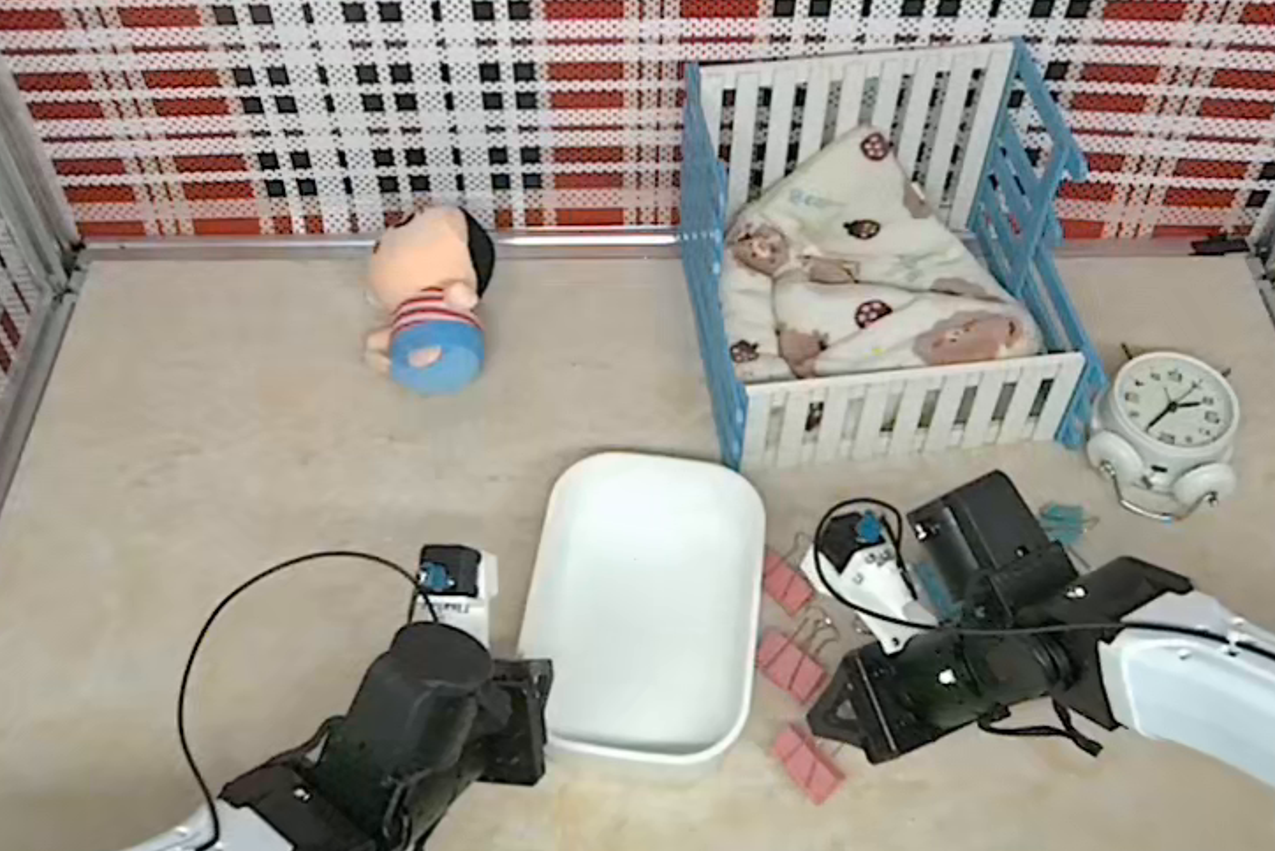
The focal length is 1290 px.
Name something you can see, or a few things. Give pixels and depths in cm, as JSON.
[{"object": "patterned baby blanket", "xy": [840, 266], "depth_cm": 119.2}]
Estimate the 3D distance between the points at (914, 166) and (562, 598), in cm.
52.1
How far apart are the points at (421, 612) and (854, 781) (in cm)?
33.9
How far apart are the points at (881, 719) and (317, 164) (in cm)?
76.7
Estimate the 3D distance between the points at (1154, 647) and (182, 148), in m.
0.960
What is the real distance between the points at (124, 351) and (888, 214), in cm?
69.8
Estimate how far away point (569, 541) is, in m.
1.015
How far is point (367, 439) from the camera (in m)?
1.101
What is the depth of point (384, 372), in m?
1.104
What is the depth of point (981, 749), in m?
0.920
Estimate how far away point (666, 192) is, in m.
1.271
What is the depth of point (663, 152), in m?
1.236
